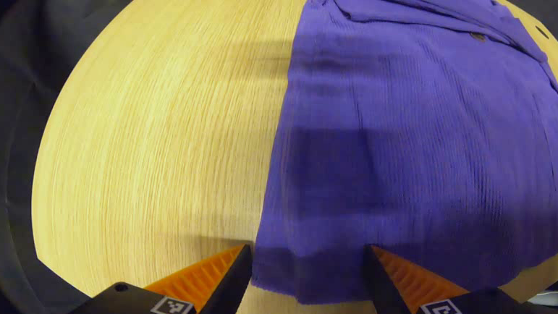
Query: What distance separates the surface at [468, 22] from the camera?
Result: 17.6 centimetres
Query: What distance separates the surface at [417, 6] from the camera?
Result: 19.7 centimetres
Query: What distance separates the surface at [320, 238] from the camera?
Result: 14.2 centimetres
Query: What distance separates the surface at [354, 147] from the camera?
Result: 16.1 centimetres
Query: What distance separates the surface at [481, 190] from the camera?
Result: 12.4 centimetres
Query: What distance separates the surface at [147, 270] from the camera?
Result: 16.3 centimetres
